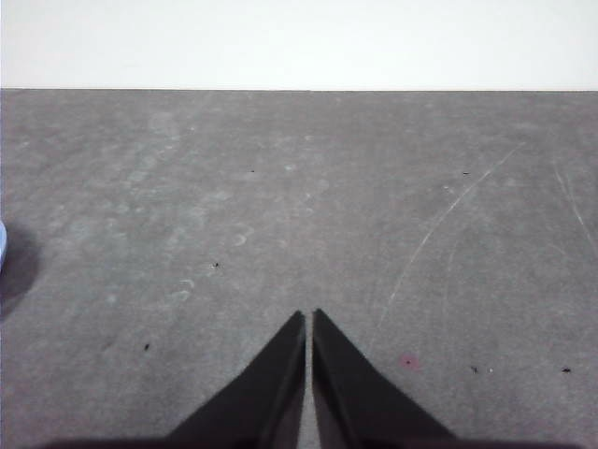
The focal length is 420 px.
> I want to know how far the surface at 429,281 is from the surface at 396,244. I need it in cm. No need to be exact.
5 cm.
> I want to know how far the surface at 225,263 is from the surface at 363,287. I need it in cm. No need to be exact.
11 cm.
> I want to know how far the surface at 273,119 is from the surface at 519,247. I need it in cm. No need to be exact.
37 cm.
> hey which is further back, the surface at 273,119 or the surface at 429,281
The surface at 273,119.
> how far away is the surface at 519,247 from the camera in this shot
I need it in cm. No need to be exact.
34 cm.
